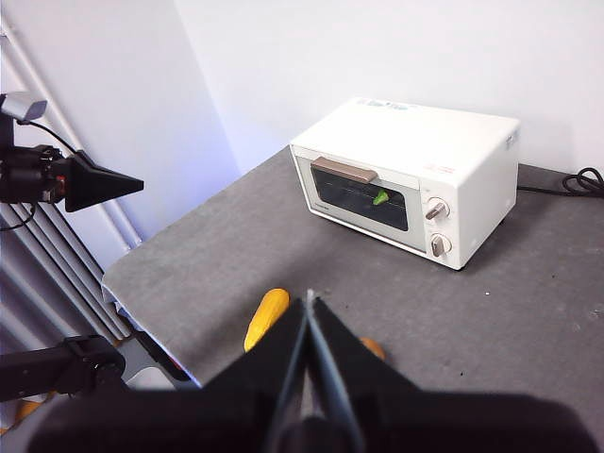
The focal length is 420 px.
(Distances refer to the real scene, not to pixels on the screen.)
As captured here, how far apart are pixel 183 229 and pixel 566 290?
79.9cm

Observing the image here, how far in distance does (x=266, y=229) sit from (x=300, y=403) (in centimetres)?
84.9

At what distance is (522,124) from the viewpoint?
0.861m

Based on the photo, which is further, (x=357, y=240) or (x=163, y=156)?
(x=163, y=156)

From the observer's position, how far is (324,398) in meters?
0.098

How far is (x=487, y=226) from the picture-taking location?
0.737 m

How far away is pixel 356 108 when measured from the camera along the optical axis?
0.865 metres

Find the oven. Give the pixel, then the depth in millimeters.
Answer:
[407, 180], 668 millimeters

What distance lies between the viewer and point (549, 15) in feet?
2.322

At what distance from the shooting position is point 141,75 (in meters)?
1.462

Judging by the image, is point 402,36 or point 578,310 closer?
point 578,310

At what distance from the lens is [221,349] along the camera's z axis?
732mm

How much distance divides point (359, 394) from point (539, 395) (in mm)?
595

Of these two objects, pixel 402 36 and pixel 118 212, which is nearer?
pixel 402 36

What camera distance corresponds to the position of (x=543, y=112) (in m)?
0.820

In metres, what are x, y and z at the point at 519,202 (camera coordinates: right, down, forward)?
(0.414, -0.045, 0.843)

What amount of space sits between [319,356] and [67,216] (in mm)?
1627

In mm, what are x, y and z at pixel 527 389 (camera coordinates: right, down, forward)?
(288, 218, 566)
